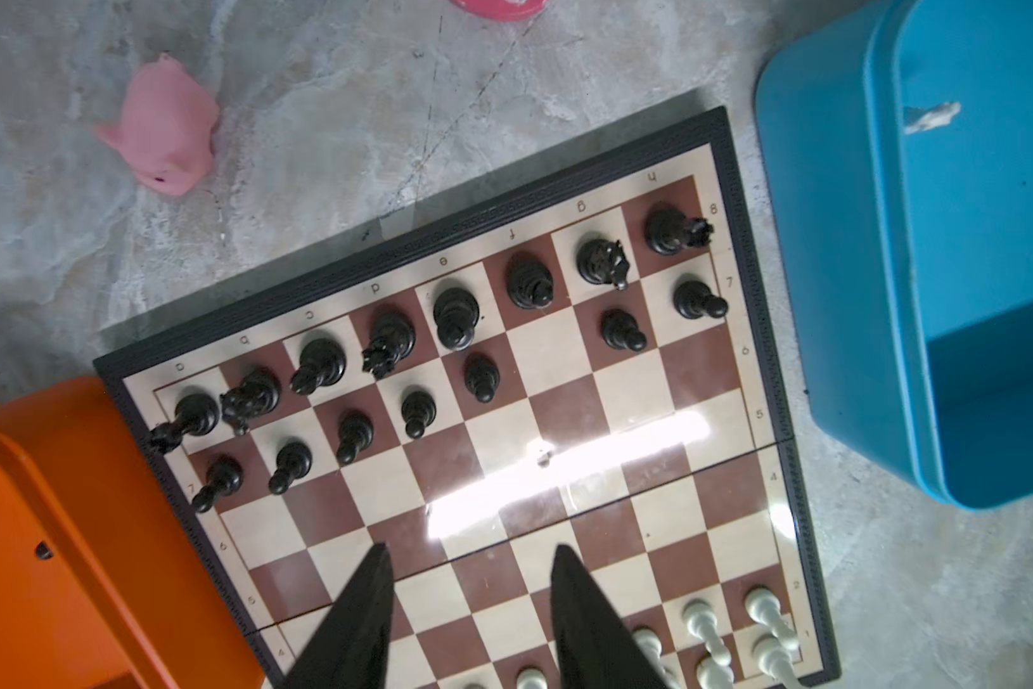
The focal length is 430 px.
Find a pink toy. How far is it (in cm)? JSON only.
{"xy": [166, 125], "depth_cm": 16.0}
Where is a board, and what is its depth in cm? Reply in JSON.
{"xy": [686, 521], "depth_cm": 21.0}
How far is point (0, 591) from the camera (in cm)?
22.2
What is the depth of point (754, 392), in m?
0.20
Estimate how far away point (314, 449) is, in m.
0.20
